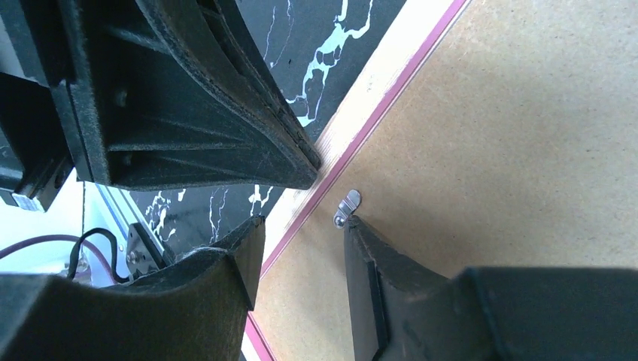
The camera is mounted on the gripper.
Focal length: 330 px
line length the surface at [229, 337] to the surface at [379, 115] (cm)	9.7
the surface at [239, 25] depth estimate (cm)	10.6
farther from lens, the surface at [204, 301] or the surface at [283, 328]	surface at [283, 328]
the surface at [235, 266] distance from lens (cm)	9.5
measured depth of the surface at [229, 337] (cm)	9.0
the surface at [379, 115] camera range (cm)	13.5
true distance the surface at [239, 25] to the surface at [204, 301] (cm)	8.5
